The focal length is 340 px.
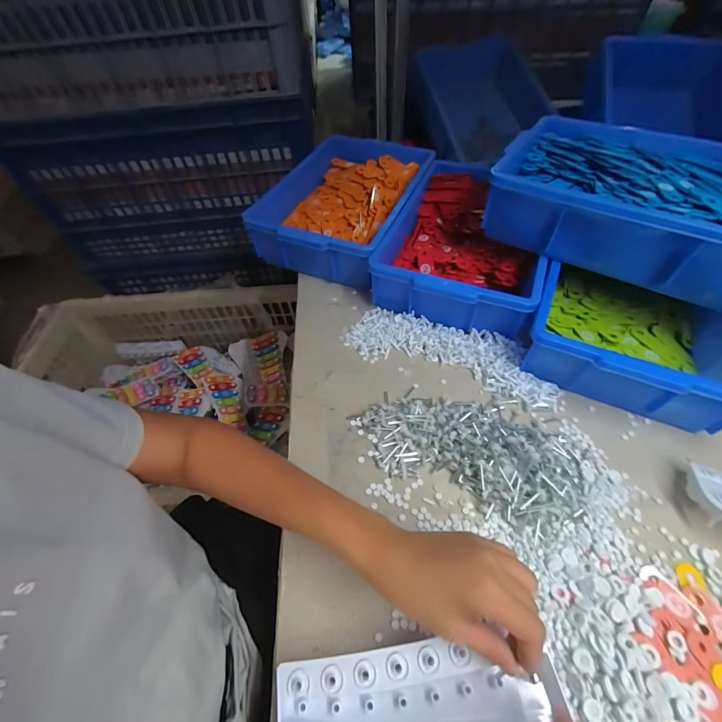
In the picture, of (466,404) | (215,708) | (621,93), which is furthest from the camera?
(621,93)

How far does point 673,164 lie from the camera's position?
48.5 centimetres

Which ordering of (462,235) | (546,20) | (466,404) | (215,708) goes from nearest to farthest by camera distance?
(215,708) → (466,404) → (462,235) → (546,20)

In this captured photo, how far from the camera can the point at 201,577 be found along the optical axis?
13.95 inches

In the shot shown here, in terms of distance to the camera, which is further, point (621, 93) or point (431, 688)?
point (621, 93)

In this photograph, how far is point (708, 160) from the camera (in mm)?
488

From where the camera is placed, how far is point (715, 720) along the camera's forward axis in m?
0.277

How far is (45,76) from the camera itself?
0.737 metres

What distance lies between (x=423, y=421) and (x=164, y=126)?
0.926 meters

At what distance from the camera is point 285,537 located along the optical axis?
1.246ft

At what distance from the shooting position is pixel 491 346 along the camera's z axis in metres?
0.509

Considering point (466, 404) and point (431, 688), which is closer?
point (431, 688)

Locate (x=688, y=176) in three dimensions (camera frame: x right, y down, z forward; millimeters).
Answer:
(450, -252, 470)

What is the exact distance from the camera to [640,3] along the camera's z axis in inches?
35.64

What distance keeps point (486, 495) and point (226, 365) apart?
944mm

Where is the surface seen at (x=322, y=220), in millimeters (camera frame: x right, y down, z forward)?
(-78, -283, 689)

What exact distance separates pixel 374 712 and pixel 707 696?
0.277 m

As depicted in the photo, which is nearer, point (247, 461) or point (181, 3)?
point (247, 461)

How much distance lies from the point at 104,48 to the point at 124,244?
1.841ft

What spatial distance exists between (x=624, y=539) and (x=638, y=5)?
1332 millimetres

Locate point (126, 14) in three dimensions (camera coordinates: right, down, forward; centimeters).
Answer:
(-46.1, -68.3, 67.5)

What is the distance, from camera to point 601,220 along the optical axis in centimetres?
43.0

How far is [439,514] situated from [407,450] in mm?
80
